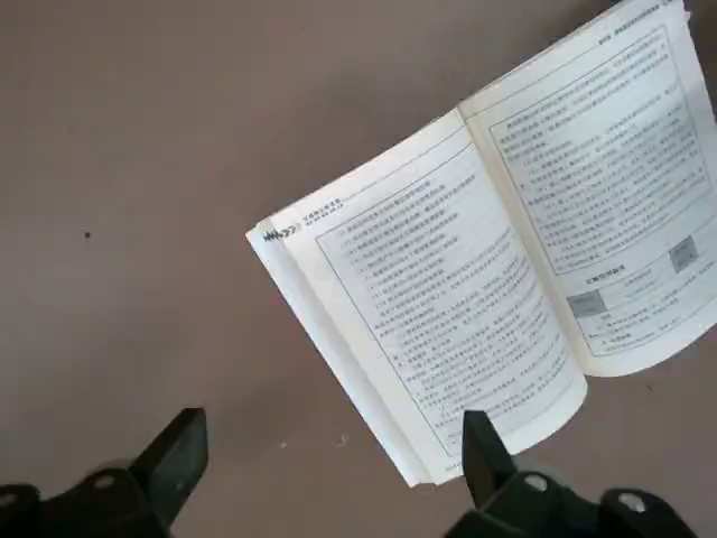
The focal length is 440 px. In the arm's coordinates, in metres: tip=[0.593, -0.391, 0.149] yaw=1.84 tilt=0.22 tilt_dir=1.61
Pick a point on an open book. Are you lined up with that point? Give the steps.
Open book: at (448, 304)
Going straight down, the gripper lands at: (305, 312)
Gap right in the picture ≈ 0.090 m
Gap up in the picture ≈ 0.008 m
Picture right, in the arm's axes = (cos(yaw), sin(yaw)) = (cos(1.84), sin(1.84)) = (-0.266, 0.964)
Picture up, in the arm's axes = (-sin(yaw), cos(yaw)) = (-0.964, -0.266)
Move = gap right × picture right + gap up × picture up = 0.090 × (-0.266, 0.964) + 0.008 × (-0.964, -0.266) = (-0.032, 0.085) m
Goal = tip + move = (0.593, -0.391) + (-0.032, 0.085) = (0.561, -0.306) m
Length of the move = √((-0.032)² + 0.085²) = 0.091 m
Lined up (within 0.02 m)? 0.091 ≥ 0.02, so no
